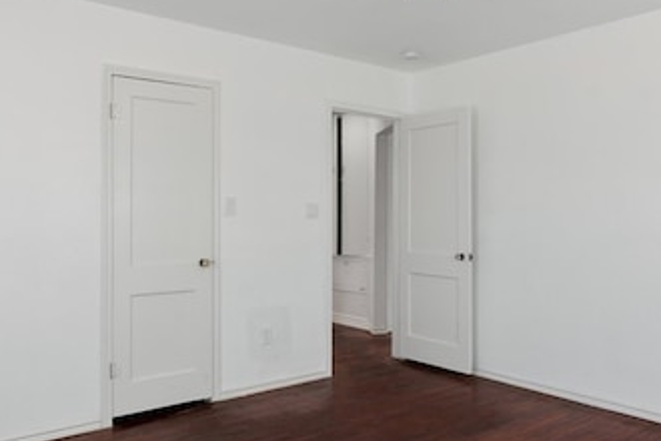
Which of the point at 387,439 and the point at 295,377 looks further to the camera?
the point at 295,377

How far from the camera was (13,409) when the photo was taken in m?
3.53

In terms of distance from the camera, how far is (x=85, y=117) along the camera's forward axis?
3.77 m

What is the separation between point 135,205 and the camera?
155 inches

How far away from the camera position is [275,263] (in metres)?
4.57

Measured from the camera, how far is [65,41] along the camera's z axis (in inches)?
146

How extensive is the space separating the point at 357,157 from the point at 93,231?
3.65 metres

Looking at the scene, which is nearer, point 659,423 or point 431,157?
point 659,423

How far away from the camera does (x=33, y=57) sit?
11.8 ft

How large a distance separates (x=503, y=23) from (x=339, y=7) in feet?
3.66

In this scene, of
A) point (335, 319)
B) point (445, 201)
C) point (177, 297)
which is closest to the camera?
point (177, 297)

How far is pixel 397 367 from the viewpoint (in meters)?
5.07

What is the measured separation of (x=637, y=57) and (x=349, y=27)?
191cm

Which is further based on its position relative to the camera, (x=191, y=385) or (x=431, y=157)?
(x=431, y=157)

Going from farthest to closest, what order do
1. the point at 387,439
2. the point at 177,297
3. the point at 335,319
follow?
the point at 335,319 > the point at 177,297 > the point at 387,439

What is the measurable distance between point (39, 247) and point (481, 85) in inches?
132

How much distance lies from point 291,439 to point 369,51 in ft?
9.50

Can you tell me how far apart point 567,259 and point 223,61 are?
282cm

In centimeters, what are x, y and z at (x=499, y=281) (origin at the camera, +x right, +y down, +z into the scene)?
(134, 48, 459)

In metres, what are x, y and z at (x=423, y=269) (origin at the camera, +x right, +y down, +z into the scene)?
(0.81, 0.42, 5.06)

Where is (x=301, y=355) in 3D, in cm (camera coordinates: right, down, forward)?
(-21, 105, 469)

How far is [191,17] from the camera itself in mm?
4030

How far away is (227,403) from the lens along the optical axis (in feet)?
13.9
